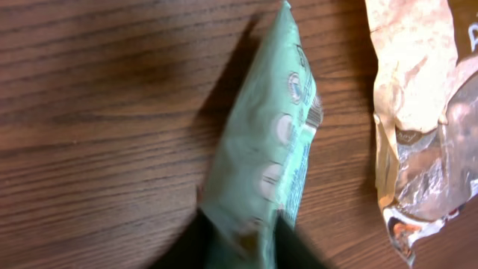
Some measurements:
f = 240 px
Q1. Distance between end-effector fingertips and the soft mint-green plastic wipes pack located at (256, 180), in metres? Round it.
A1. Looks like 0.03 metres.

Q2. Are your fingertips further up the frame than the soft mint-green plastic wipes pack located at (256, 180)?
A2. No.

